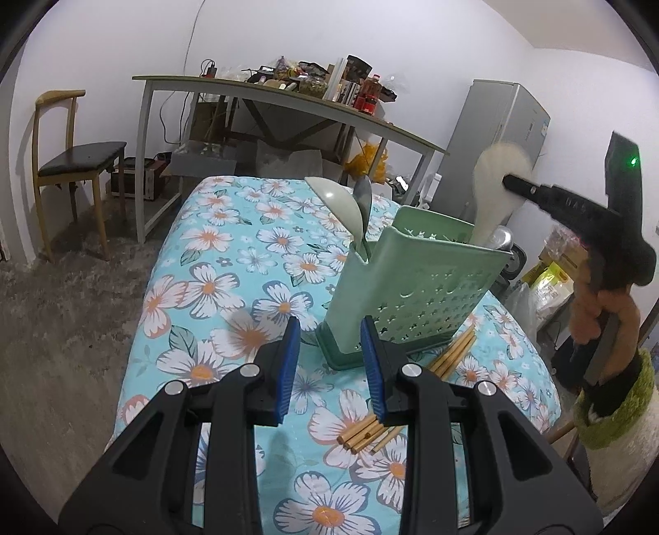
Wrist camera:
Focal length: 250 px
Which is further off, the point at (200, 130) or the floral tabletop located at (214, 231)?
Answer:
the point at (200, 130)
How far does the metal spoon located at (365, 198) lie from the point of view of this shot? A rough figure will do.
Answer:
around 0.19 m
Tell me which of the blurred pale spatula located at (501, 173) and the pale ladle located at (330, 194) is more distant from the lens.
Answer:
the blurred pale spatula
Between the point at (341, 355) and the point at (243, 376), which is nearer the lens?
Answer:
the point at (243, 376)
Looking at this photo, what's the depth of the point at (397, 372)? A rough figure will do.
Answer:
around 0.08 m
Where along the depth axis is the point at (357, 49), counting from the camera? A rough figure will do.
Answer:
around 1.54 m
How far off is the blurred pale spatula located at (501, 173) from the pale ladle located at (330, 194)? A rough figure will do.
Answer:
around 0.19 m
